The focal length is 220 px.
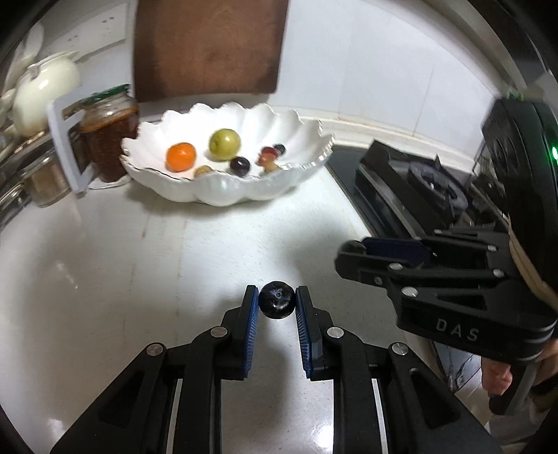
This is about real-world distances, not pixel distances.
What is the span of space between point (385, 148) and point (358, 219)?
14.5 centimetres

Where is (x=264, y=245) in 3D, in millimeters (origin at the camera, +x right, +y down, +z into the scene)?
(-11, 9, 209)

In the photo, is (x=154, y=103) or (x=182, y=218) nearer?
(x=182, y=218)

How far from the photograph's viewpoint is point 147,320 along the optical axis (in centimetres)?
14.1

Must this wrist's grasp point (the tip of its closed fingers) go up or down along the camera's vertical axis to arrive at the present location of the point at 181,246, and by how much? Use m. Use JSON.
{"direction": "up", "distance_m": 0.025}

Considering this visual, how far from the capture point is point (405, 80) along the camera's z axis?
345 mm

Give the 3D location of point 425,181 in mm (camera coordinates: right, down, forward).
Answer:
(242, -89, 278)

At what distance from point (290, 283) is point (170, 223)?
14.4cm

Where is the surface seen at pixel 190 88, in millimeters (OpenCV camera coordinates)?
(-151, -261, 290)

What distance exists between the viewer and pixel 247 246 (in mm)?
206

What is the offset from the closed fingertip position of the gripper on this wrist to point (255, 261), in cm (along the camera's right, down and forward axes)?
(-1.8, -1.2, 6.4)

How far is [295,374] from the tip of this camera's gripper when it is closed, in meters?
0.064

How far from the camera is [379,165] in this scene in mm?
281

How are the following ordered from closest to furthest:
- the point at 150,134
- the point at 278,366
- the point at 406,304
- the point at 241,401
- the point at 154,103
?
1. the point at 406,304
2. the point at 241,401
3. the point at 278,366
4. the point at 150,134
5. the point at 154,103

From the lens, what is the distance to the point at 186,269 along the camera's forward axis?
0.180 meters

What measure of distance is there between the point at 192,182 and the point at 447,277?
18.8cm

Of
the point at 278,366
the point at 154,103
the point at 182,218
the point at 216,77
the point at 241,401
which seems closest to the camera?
the point at 241,401

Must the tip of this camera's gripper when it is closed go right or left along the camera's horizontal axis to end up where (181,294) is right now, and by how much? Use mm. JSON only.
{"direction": "left", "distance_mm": 79}

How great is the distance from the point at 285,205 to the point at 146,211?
17.1cm

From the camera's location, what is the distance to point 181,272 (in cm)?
17.7

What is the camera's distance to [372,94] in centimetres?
37.7

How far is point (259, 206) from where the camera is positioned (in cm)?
24.9

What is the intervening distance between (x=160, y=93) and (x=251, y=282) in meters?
0.363

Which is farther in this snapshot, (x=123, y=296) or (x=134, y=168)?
(x=134, y=168)

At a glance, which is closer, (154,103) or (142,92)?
(142,92)

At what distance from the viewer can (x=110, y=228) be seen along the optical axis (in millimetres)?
201

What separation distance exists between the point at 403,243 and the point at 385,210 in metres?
0.149
